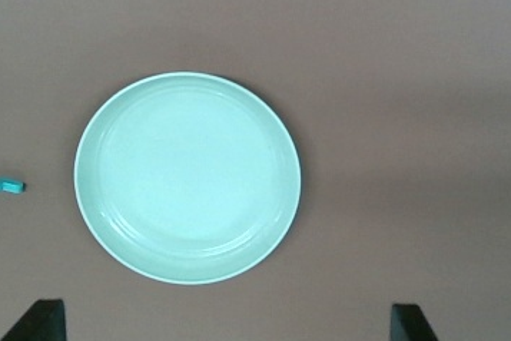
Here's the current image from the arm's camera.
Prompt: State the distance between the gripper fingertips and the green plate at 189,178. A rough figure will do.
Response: 35 cm

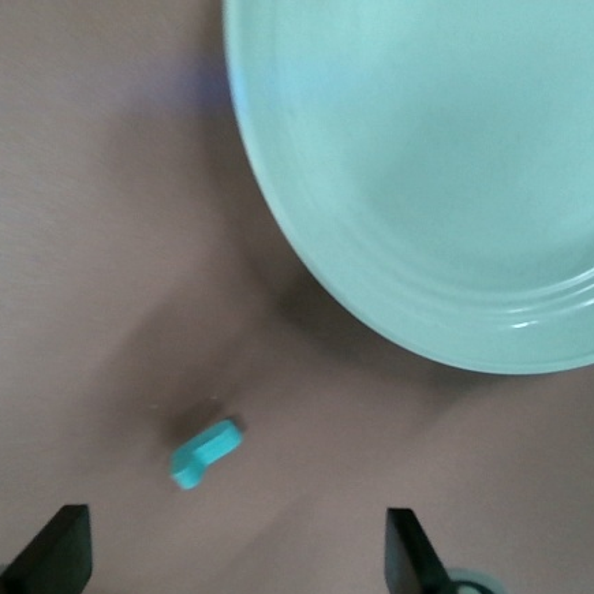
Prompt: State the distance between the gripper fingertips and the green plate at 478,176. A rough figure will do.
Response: 13 cm

